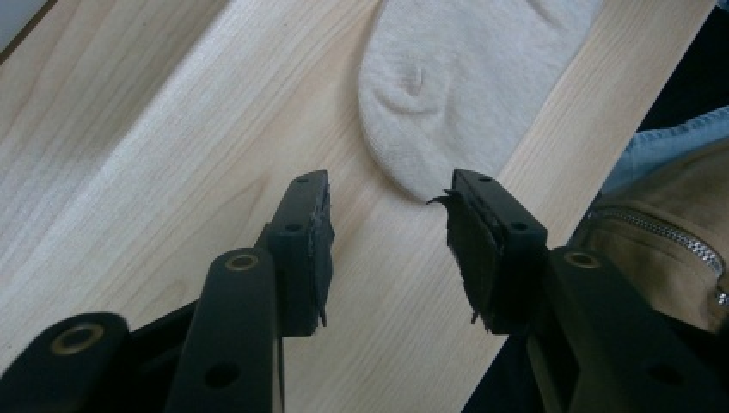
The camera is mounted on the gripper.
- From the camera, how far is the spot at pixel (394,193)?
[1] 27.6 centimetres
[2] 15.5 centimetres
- 2
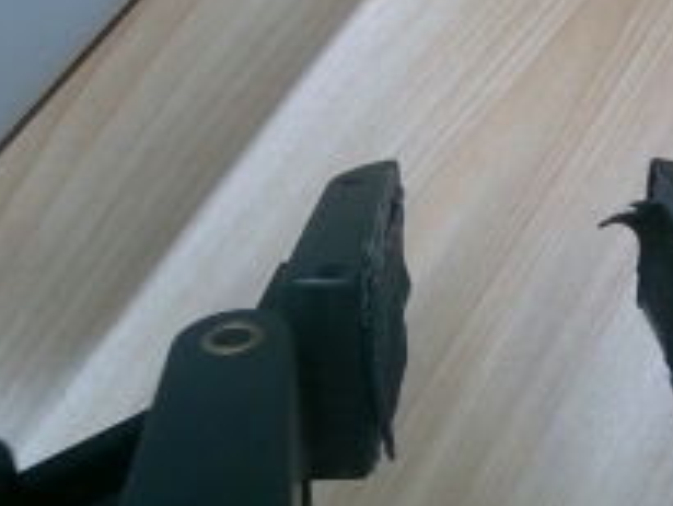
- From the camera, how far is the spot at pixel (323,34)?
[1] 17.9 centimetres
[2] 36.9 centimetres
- 1
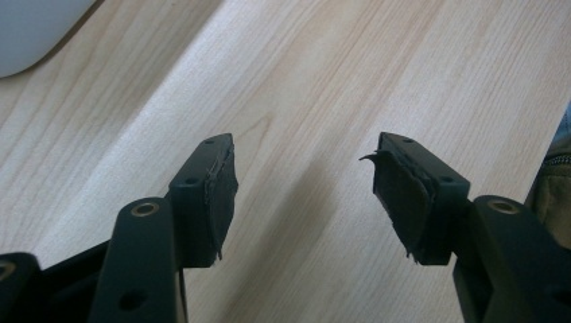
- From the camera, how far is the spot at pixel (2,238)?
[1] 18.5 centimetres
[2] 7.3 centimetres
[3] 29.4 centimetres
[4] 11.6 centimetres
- 4
